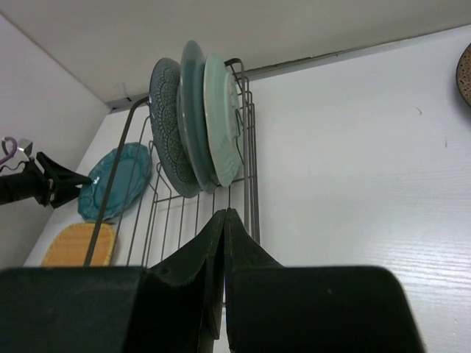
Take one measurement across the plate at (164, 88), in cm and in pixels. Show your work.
Physical size ≈ 18.5 cm
Opposite edges: (159, 60), (182, 196)
Size in pixels = √((182 - 159)² + (196 - 60)²) = 138 px
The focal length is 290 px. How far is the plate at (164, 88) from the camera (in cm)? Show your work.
Distance = focal length × physical size / size in pixels = 290 × 18.5 / 138 = 38.9 cm
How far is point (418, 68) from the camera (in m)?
0.457
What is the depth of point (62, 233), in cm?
61.8
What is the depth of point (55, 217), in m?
0.712
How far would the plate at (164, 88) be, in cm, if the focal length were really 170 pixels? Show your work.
Distance = focal length × physical size / size in pixels = 170 × 18.5 / 138 = 22.8 cm
